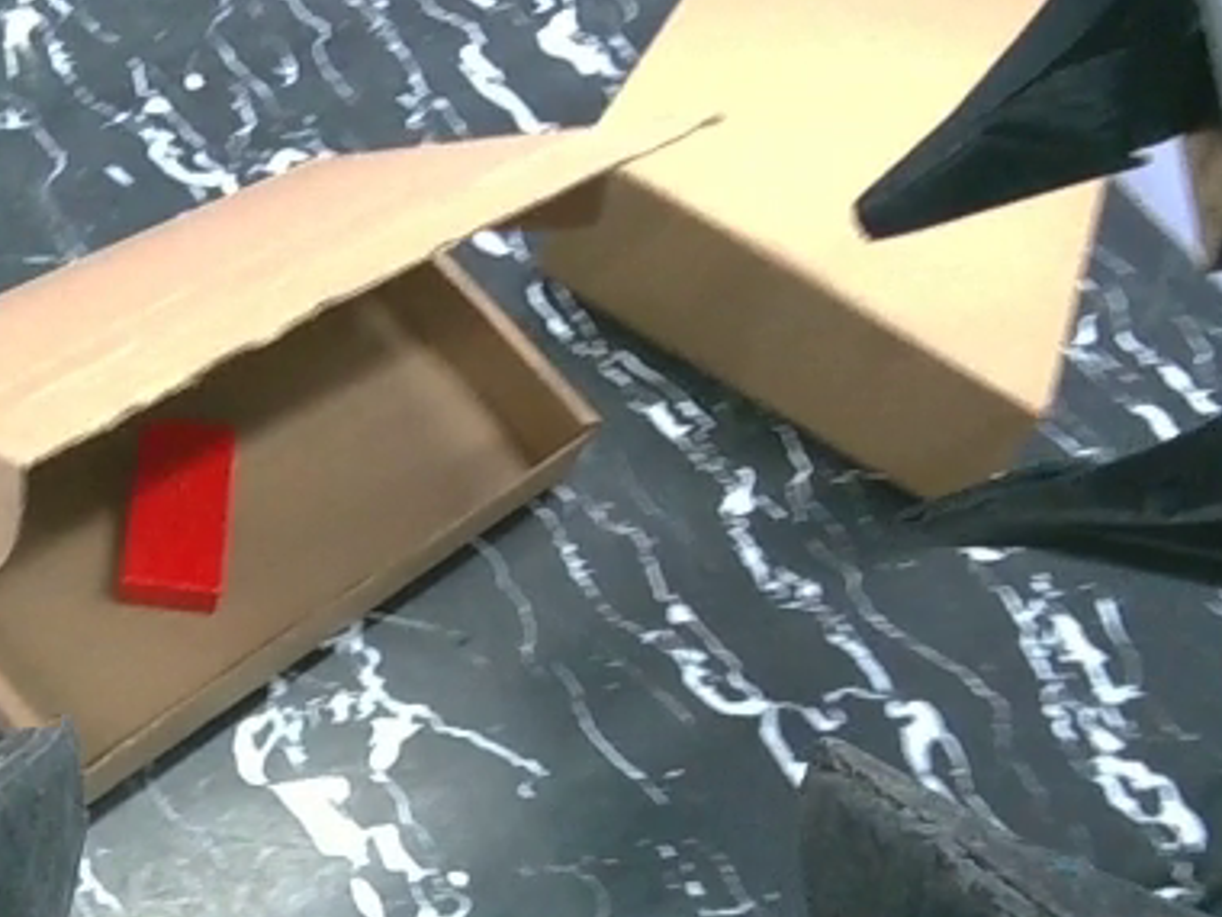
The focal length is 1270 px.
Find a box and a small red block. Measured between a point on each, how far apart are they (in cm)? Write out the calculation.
Box: pixel (840, 17), depth: about 50.2 cm
Small red block: pixel (175, 526), depth: about 36.6 cm
Offset in the image plane: about 31.8 cm
Depth offset = 50.2 - 36.6 = 13.6 cm
Total distance = sqrt(offset in the image plane^2 + depth offset^2) = sqrt(31.8^2 + 13.6^2) = 34.6 cm
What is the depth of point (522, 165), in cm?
30.8
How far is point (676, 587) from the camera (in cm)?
42.5
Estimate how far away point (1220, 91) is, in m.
0.271
